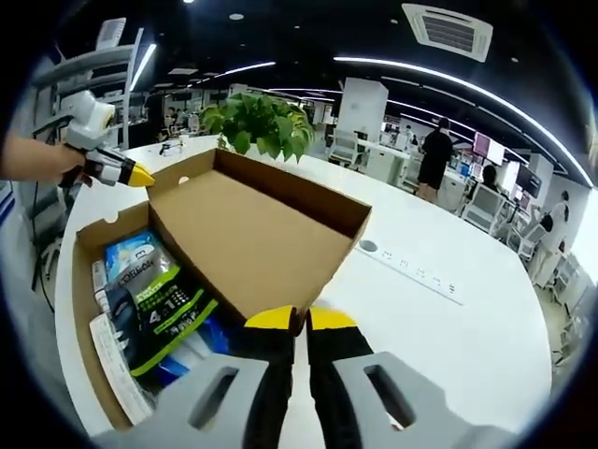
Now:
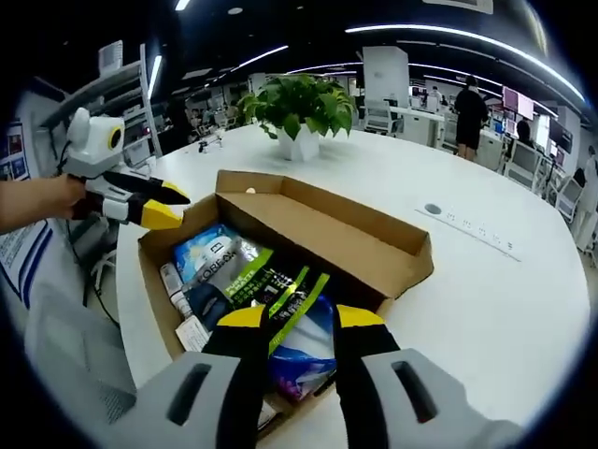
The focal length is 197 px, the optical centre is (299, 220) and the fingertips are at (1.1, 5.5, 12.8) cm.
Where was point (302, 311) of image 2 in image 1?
[189, 331]
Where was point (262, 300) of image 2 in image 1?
[160, 313]
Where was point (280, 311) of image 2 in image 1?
[172, 327]
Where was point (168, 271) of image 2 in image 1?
[98, 269]
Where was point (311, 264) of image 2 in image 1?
[205, 288]
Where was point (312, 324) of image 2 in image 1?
[201, 342]
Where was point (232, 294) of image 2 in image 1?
[139, 301]
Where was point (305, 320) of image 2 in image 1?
[194, 339]
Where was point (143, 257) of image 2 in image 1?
[77, 250]
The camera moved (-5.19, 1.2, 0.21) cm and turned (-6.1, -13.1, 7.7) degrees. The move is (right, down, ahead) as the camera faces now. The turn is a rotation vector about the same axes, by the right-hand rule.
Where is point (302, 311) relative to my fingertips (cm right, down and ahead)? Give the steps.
Match in image 1: (189, 331)
Lens distortion: too large to triangulate
Depth ≈ 15.4 cm
Right of the camera ≈ 0.3 cm
Down from the camera ≈ 7.7 cm
From the fingertips = (right, down, depth) - fingertips = (0.3, 7.7, 15.4) - (1.1, 5.5, 12.8) = (-0.8, 2.2, 2.6) cm
Between the fingers? no
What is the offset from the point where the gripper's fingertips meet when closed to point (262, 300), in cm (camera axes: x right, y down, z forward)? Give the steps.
Match in image 1: (160, 313)
Lens distortion: too large to triangulate
Depth ≈ 17.5 cm
Right of the camera ≈ -3.6 cm
Down from the camera ≈ 7.6 cm
From the fingertips = (right, down, depth) - fingertips = (-3.6, 7.6, 17.5) - (1.1, 5.5, 12.8) = (-4.7, 2.1, 4.7) cm
Between the fingers? no
